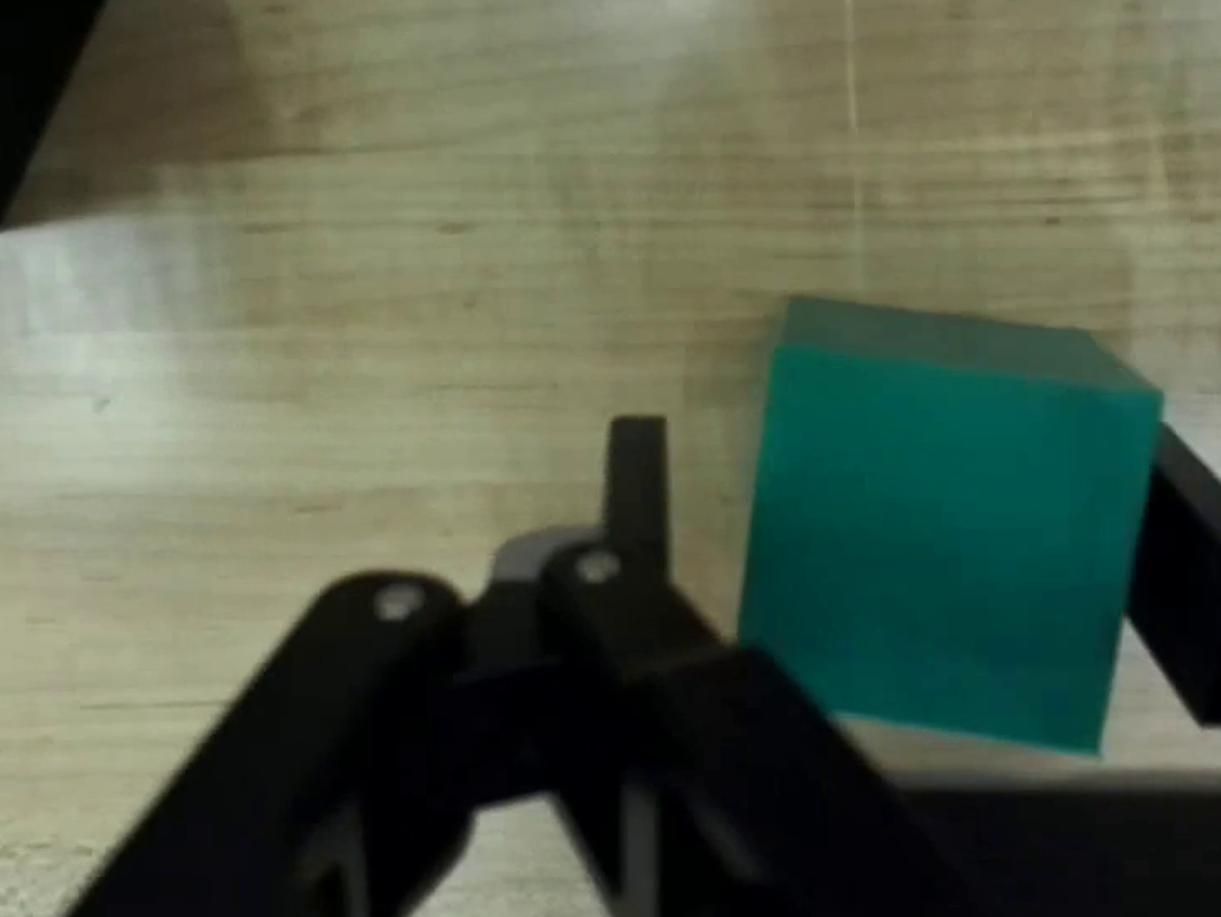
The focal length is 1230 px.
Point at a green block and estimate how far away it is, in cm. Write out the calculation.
Pixel: (952, 541)
Opposite edges: (753, 488), (1134, 553)
Apparent size = sqrt((1134 - 753)^2 + (553 - 488)^2) = 387 px
Physical size: about 4.3 cm
Distance from the camera = focal length * physical size / apparent size = 1230 * 4.3 / 387 = 13.7 cm
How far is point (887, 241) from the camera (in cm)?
18.6
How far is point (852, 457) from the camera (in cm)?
14.1
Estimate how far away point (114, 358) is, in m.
0.199
